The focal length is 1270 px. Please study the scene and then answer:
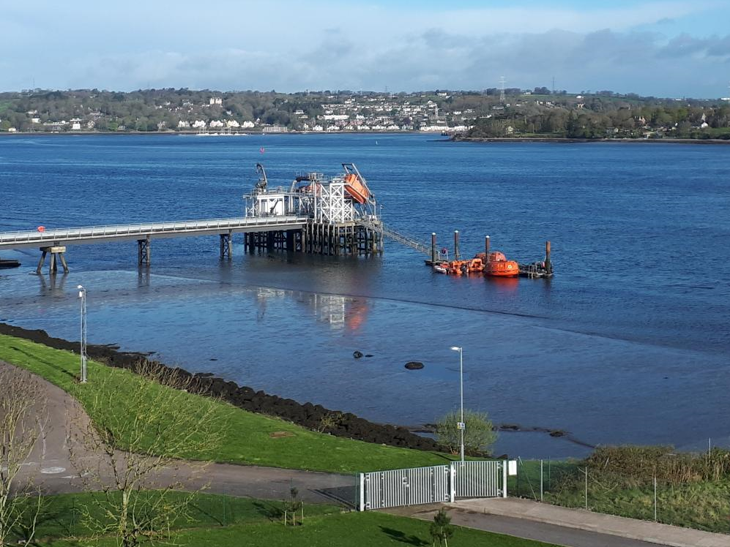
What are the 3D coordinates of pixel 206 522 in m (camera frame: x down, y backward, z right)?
(6.19, -32.56, -3.97)

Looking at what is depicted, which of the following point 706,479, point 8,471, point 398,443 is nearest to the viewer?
point 8,471

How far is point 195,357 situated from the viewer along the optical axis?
64.0 m

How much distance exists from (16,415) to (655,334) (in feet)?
151

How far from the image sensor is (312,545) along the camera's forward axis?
30.9 meters

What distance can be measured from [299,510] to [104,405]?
1063 centimetres

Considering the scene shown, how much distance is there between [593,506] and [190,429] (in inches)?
455

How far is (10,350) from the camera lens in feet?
178

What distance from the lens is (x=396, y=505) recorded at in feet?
113

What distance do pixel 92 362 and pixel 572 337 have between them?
28089mm

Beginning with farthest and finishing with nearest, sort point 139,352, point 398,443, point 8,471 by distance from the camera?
1. point 139,352
2. point 398,443
3. point 8,471

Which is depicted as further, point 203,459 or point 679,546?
point 203,459

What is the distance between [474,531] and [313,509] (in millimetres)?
4514

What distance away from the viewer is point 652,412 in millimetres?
52603

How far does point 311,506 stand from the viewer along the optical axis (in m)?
34.5

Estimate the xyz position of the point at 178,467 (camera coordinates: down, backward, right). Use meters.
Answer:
(5.52, -37.12, -5.34)

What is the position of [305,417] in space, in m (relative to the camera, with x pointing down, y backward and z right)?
(5.32, -48.10, -2.20)

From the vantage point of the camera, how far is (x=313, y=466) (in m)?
38.8

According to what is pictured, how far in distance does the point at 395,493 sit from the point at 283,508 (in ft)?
10.2

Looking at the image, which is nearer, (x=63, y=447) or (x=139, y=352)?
(x=63, y=447)

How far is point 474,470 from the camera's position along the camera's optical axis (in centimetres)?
3552

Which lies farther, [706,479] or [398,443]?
[398,443]

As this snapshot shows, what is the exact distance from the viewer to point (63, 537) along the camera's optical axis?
3059 cm
